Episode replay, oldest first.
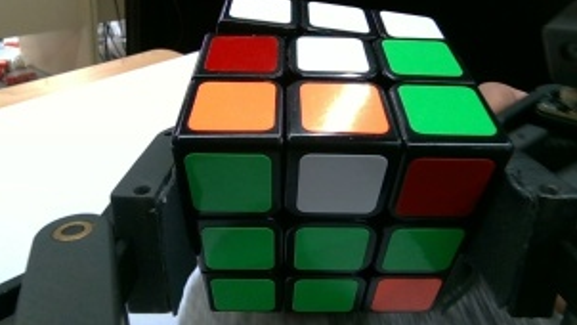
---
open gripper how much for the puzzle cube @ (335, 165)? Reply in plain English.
I'd estimate 0.063 m.
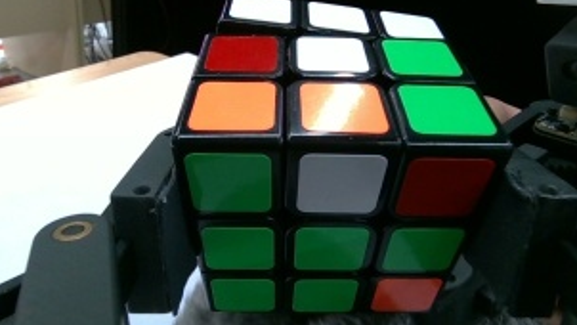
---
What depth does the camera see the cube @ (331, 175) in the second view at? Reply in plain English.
The camera is 0.081 m from the cube @ (331, 175) in the second view.
